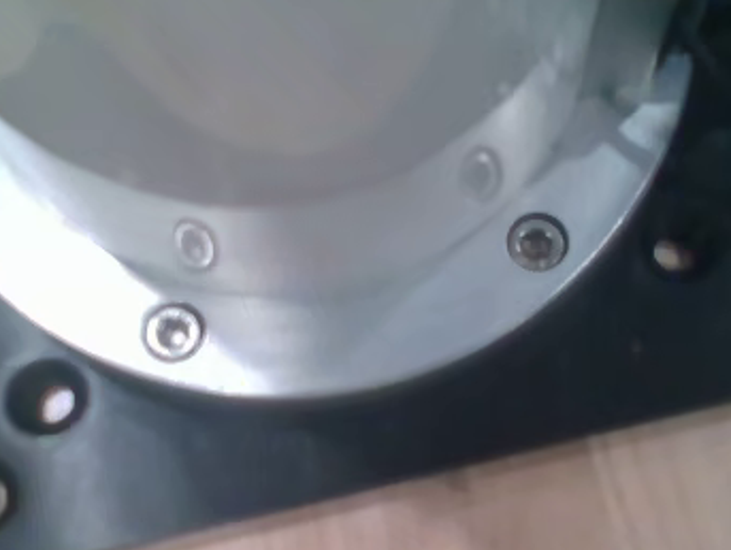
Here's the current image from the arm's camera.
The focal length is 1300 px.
What's the z-distance of the surface at 224,318 from the camera (centimetres)? Round it. Tell me briefly.
=> Seen from the camera, the surface at 224,318 lies at a depth of 17 cm.
What's the z-distance of the surface at 337,337 from the camera (centimetres)? Round it. Tell me briefly.
=> Seen from the camera, the surface at 337,337 lies at a depth of 17 cm.
What's the z-distance of the surface at 86,254 from the camera (centimetres)? Round it. Tell me briefly.
=> Seen from the camera, the surface at 86,254 lies at a depth of 16 cm.
What's the z-distance of the surface at 578,316 from the camera (centimetres)? Round it. Tell me briefly.
=> Seen from the camera, the surface at 578,316 lies at a depth of 18 cm.
